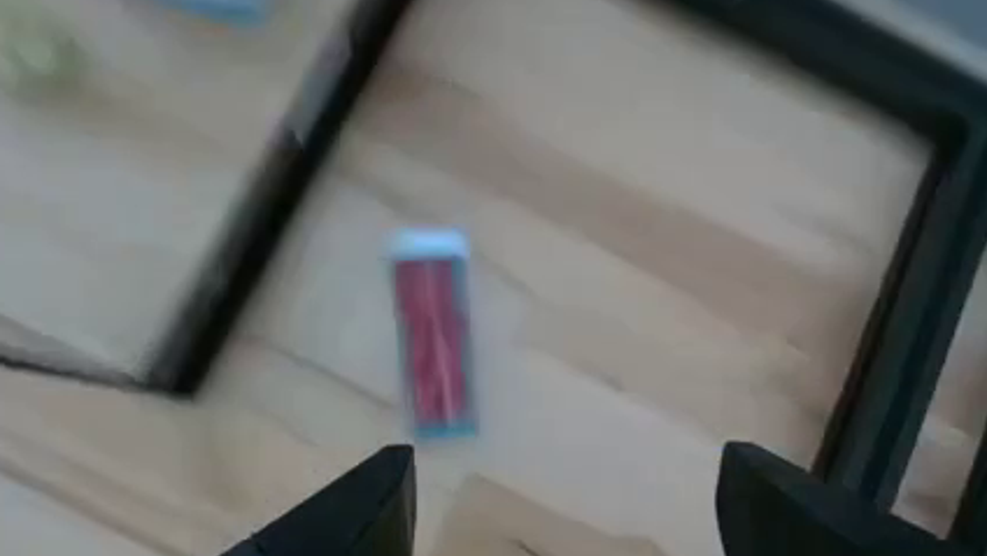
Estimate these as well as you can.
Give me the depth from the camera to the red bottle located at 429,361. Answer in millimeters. 240 mm
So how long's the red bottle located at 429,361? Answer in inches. 2.6 in
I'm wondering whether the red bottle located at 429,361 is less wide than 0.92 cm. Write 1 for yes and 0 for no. 0
